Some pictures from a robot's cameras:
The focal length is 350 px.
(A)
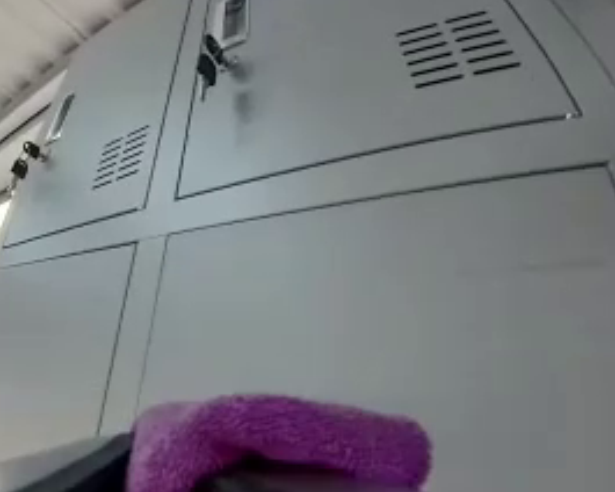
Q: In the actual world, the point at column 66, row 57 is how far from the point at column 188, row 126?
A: 1894 mm
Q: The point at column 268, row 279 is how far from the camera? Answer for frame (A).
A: Maybe 197 mm.
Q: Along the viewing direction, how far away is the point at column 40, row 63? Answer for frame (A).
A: Roughly 1458 mm from the viewpoint.
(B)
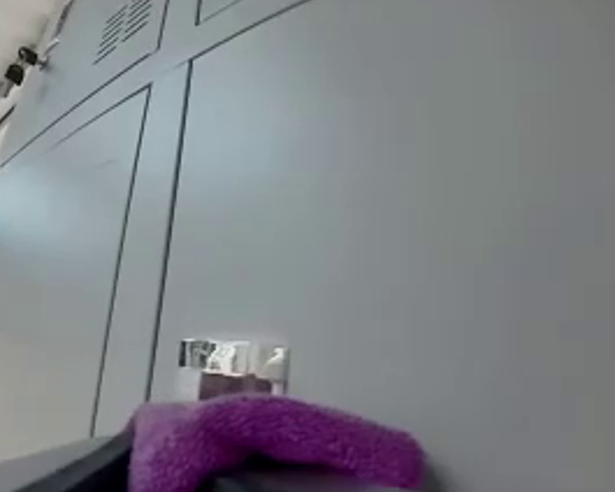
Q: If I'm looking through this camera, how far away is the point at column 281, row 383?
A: The camera is 101 mm from the point at column 281, row 383.
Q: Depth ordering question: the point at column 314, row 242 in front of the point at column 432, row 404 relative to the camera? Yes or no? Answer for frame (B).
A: no
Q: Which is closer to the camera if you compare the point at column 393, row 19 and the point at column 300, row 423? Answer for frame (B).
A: The point at column 300, row 423, I think.
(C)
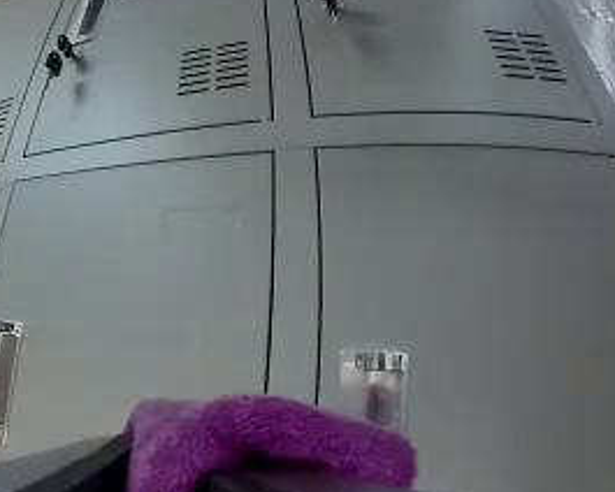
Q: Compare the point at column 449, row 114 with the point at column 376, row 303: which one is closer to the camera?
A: I'd say the point at column 376, row 303.
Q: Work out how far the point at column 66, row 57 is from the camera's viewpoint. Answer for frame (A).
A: About 1459 mm from the camera.
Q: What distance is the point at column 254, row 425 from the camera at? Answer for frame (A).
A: About 83 mm from the camera.
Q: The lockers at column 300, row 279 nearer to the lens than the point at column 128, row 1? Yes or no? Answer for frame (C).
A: yes
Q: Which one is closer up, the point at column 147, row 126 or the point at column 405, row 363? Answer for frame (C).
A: I'd say the point at column 405, row 363.
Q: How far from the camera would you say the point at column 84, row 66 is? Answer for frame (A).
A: Looks like 454 mm.
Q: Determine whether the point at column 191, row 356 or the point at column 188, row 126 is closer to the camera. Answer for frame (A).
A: The point at column 191, row 356, by the look of it.
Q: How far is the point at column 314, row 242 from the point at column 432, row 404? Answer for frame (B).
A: Around 55 mm.
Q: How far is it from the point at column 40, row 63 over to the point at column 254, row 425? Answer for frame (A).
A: The distance is about 2267 mm.
